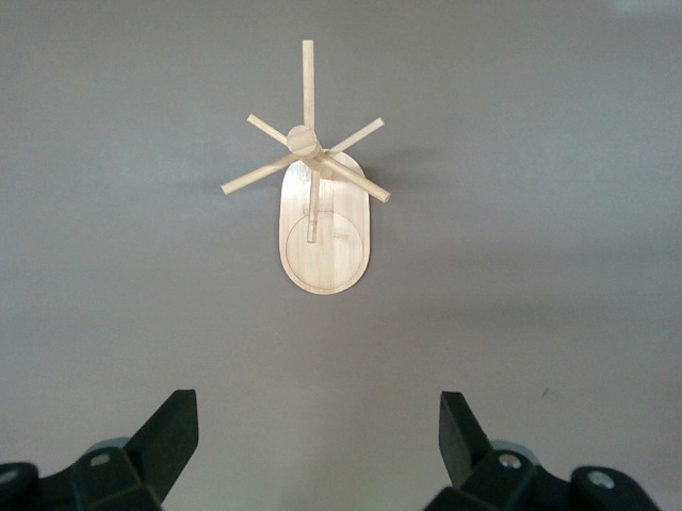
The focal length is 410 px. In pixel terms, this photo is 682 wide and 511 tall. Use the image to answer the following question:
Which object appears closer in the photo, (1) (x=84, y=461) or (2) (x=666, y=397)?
(1) (x=84, y=461)

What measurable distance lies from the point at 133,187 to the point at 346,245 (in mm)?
339

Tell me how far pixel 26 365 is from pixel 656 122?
1.056 meters

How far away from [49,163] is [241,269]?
1.099ft

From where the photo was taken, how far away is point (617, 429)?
2.186ft

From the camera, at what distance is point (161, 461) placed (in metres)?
0.122

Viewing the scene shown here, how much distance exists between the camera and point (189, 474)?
69.3 centimetres

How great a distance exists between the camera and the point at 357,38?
23.57 inches

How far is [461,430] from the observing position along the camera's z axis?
0.401 ft

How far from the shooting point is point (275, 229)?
25.03 inches

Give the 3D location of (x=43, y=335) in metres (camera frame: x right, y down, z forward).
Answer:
(-0.488, 0.123, 0.663)

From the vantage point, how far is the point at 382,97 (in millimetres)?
609

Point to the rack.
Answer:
(321, 203)

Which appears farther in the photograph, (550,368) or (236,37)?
(550,368)

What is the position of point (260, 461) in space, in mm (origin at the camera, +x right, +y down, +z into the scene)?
(-140, 337, 687)

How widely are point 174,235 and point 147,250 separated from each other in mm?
49

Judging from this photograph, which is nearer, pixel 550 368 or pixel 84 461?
pixel 84 461

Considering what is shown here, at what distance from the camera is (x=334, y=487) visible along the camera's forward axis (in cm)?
69.1
